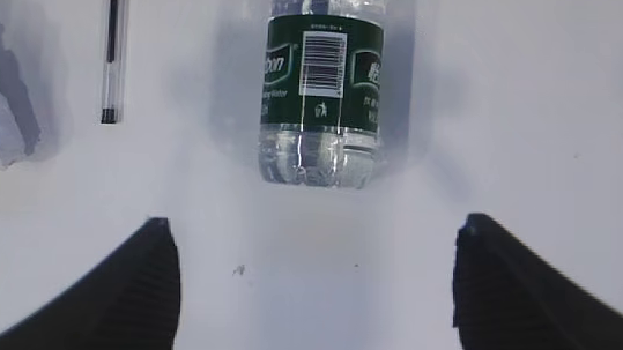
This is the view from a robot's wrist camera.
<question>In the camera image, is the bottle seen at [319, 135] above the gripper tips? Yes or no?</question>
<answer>Yes.</answer>
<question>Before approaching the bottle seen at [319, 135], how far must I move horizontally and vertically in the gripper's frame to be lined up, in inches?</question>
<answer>0.2 in to the right, then 1.8 in down.</answer>
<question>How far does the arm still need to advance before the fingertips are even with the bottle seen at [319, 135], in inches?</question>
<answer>5.4 in.</answer>
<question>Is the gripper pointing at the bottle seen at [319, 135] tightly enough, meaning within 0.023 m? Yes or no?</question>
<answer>No.</answer>
